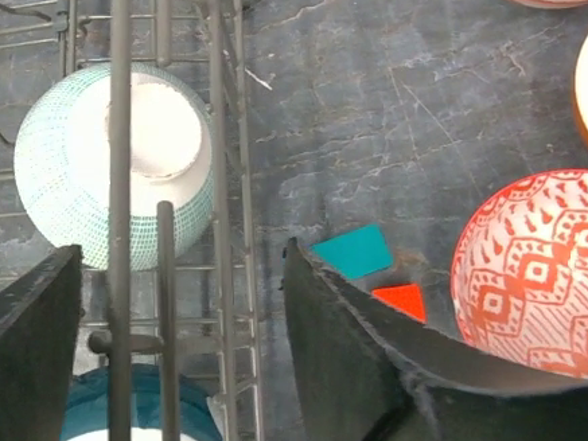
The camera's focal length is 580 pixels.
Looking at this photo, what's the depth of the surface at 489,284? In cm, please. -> 33.7 cm
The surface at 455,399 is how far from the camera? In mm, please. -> 61 mm
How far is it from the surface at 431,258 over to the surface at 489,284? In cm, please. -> 3.3 cm
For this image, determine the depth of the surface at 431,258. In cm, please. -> 35.5 cm
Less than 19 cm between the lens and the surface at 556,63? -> No
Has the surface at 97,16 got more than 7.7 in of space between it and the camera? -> Yes
